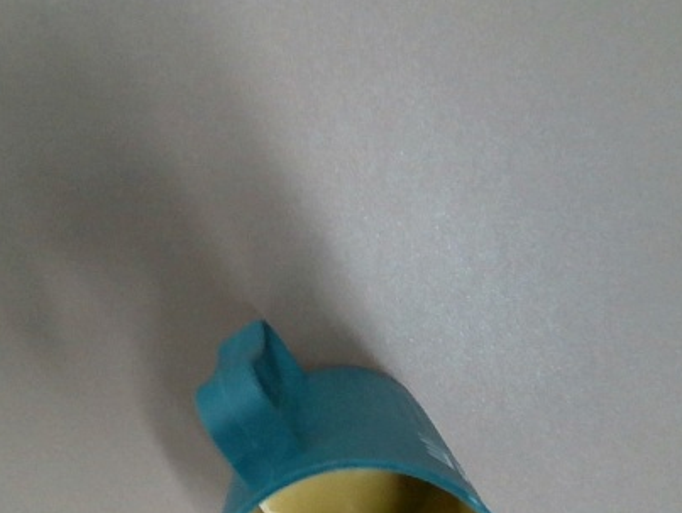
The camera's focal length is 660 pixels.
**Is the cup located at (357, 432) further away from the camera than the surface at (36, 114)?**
No

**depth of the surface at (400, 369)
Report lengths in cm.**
Approximately 24.5 cm

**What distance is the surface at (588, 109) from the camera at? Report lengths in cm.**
Approximately 23.8 cm

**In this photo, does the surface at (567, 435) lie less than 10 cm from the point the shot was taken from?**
No

